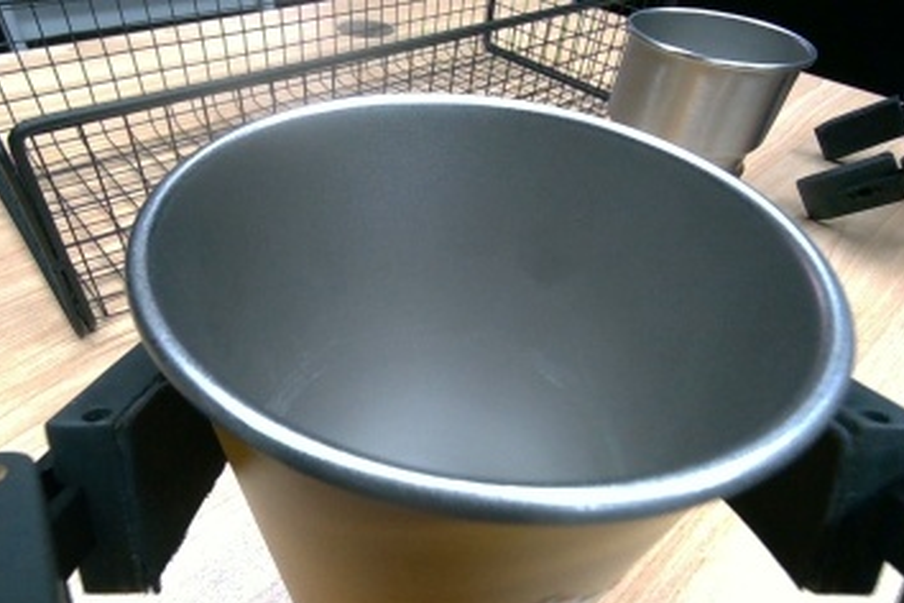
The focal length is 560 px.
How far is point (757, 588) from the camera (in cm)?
15.2
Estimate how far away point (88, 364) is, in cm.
19.5
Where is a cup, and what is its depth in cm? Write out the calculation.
Pixel: (711, 65)
Edge pixels: (629, 43), (776, 109)
Size in pixels = sqrt((776 - 629)^2 + (109 - 43)^2) = 161 px
True size ≈ 6.6 cm
Distance = focal length * true size / size in pixels = 560 * 6.6 / 161 = 23.0 cm
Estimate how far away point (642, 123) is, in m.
0.25
